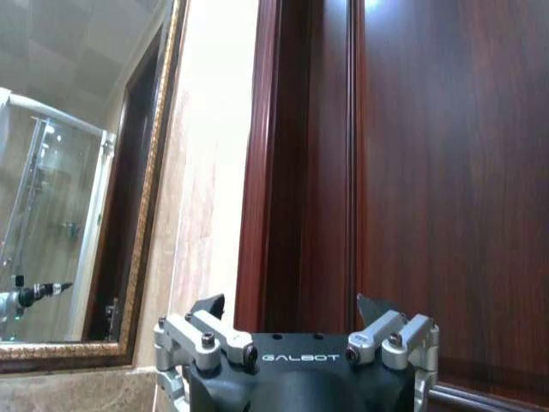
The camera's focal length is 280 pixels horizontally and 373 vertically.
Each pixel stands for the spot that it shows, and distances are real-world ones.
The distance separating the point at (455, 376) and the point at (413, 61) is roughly 393 mm.
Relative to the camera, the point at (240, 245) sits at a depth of 556 mm.
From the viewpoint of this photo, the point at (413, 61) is 504 mm away.
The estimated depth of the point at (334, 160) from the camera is 581 mm.
